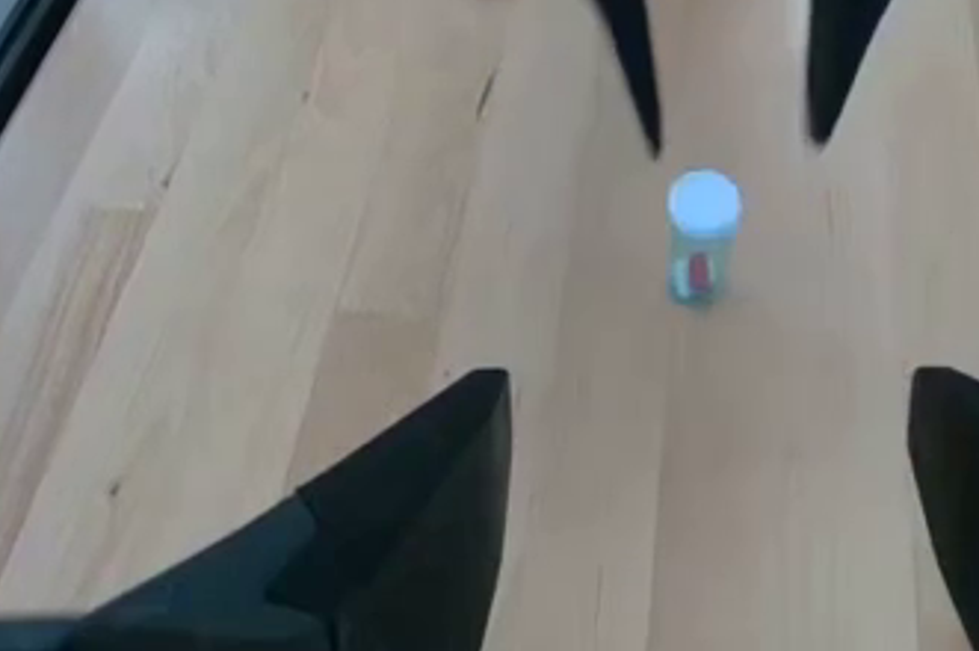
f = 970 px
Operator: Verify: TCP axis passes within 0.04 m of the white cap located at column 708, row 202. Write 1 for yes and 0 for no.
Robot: 0
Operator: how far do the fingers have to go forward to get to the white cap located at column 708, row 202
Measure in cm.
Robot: 24.6 cm
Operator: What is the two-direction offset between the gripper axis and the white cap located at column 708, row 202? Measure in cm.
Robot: right: 2.3 cm, down: 5.8 cm
